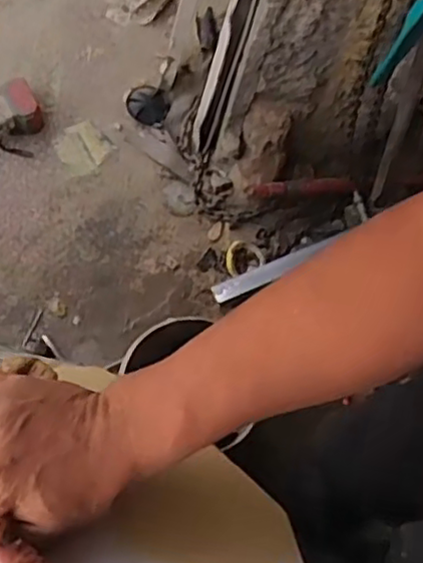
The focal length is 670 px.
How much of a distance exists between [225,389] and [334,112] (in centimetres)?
117.2

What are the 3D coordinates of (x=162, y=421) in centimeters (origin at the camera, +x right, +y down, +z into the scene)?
(-3.0, 8.6, 41.5)

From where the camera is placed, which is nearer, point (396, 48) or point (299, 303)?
point (299, 303)

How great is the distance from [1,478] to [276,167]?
1.27 meters

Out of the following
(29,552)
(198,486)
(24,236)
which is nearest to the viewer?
(29,552)

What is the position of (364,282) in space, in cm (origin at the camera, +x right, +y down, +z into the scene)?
(9.2, 0.0, 41.3)

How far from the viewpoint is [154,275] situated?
1535 mm

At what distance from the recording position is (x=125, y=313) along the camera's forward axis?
4.935 ft

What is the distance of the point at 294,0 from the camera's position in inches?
45.90

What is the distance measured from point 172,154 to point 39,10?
51.8 centimetres

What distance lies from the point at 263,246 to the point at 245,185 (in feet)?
0.50

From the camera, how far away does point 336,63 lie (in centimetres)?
134.9

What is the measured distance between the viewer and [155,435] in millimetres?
414

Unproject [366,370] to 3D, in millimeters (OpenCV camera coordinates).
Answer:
(96, 55, 427)

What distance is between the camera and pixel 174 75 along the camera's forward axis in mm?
1651

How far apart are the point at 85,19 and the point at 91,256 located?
2.298ft

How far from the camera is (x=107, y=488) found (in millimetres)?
413

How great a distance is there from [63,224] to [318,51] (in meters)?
0.67

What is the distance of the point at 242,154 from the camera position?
60.90 inches

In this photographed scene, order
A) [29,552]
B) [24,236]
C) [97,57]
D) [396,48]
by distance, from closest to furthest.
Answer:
1. [29,552]
2. [396,48]
3. [24,236]
4. [97,57]

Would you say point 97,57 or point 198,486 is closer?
point 198,486

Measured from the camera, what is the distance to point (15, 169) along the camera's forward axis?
5.166ft

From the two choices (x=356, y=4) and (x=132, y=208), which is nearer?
(x=356, y=4)
